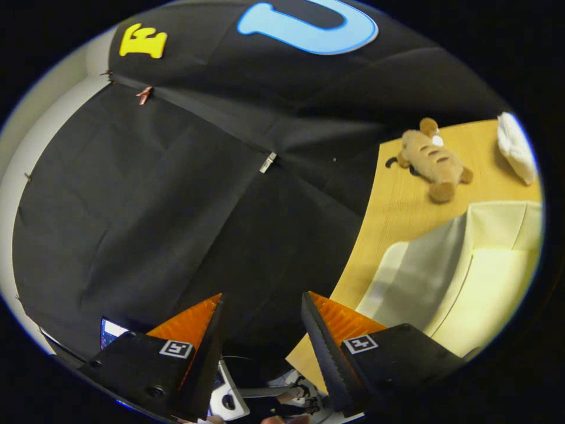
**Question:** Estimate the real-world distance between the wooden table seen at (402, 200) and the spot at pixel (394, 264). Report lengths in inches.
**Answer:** The actual distance between the wooden table seen at (402, 200) and the spot at pixel (394, 264) is close to 7.5 inches.

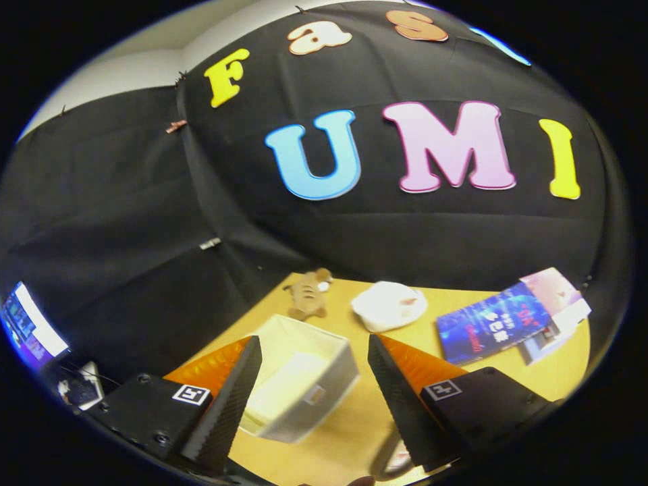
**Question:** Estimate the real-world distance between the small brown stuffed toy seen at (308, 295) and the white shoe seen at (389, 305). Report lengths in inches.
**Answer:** The actual distance between the small brown stuffed toy seen at (308, 295) and the white shoe seen at (389, 305) is close to 11.1 inches.

